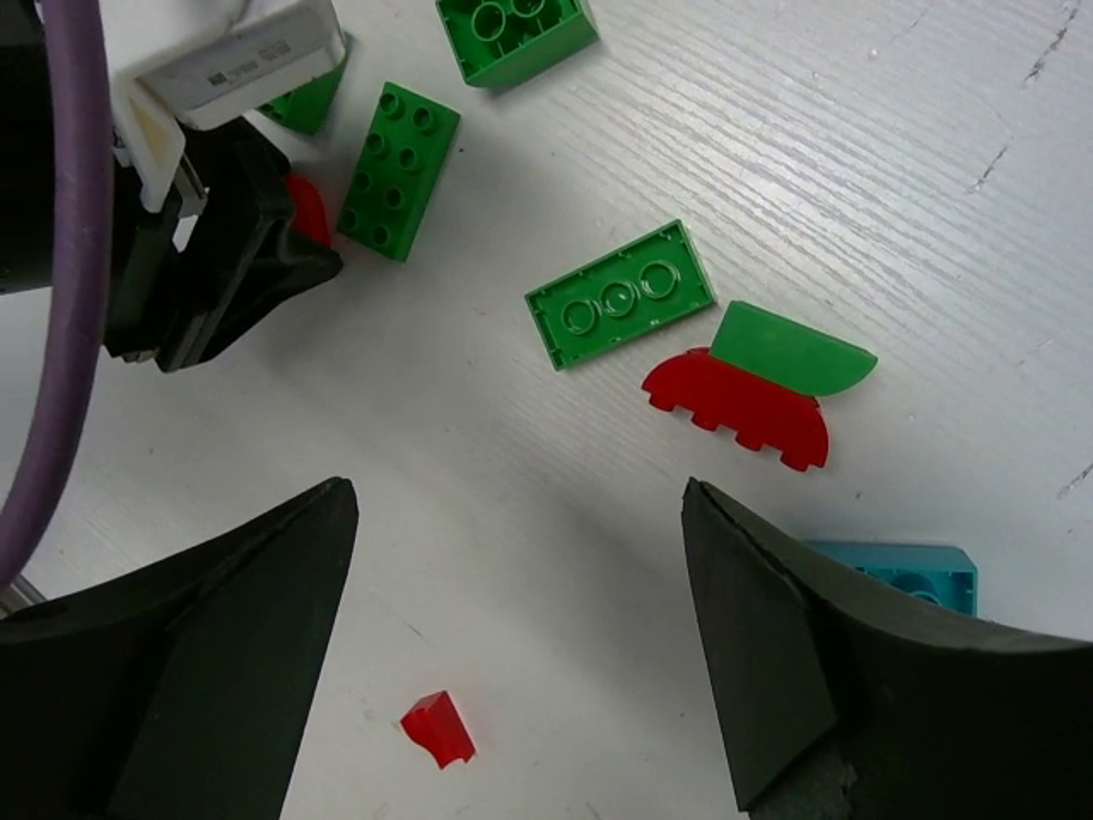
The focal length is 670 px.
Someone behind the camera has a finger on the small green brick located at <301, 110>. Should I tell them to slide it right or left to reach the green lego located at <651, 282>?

Right

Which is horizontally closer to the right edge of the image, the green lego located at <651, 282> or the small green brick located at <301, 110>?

The green lego

